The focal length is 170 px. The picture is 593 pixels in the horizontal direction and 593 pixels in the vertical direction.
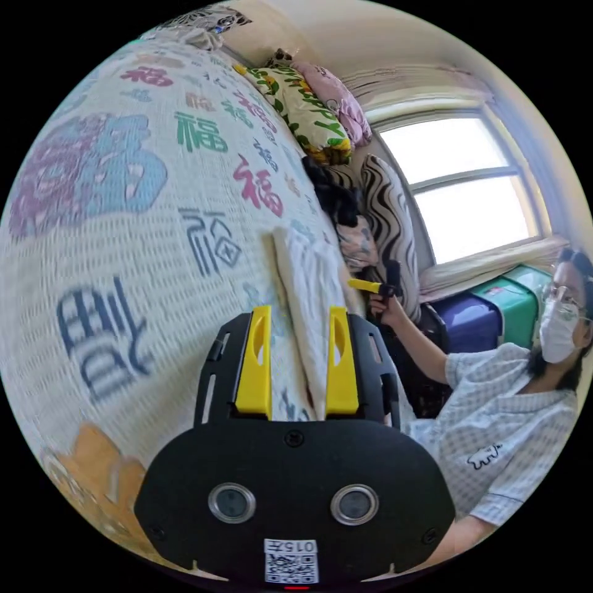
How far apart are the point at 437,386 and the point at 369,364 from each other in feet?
4.10

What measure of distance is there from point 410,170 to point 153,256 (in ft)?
7.30

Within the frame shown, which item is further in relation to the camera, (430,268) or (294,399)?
(430,268)

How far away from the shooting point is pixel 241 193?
249 mm

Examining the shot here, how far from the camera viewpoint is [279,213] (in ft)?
1.12

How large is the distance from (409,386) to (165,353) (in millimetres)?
1283

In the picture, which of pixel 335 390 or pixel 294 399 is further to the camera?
pixel 294 399

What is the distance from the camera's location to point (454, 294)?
1.05 m

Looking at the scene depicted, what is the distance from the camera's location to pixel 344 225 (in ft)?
2.66

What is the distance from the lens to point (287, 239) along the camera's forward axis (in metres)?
0.31

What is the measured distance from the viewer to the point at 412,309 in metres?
0.86

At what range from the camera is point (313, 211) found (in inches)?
22.28

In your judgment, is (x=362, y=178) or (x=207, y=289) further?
(x=362, y=178)

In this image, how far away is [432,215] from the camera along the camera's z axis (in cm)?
134.9

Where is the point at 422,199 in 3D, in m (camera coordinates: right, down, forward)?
(1.294, -1.082, 1.356)

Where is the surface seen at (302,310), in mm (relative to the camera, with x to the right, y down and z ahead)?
(5, 14, 304)

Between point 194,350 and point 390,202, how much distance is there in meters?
1.20

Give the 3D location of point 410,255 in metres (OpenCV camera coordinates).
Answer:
(0.655, -0.279, 0.878)

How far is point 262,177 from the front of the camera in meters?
0.32

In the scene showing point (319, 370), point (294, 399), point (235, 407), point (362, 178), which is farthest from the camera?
point (362, 178)

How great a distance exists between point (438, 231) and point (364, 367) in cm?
204.5

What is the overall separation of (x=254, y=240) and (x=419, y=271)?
159.5cm

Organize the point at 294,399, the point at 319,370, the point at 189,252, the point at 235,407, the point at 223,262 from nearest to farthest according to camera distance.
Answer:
the point at 235,407, the point at 189,252, the point at 223,262, the point at 294,399, the point at 319,370
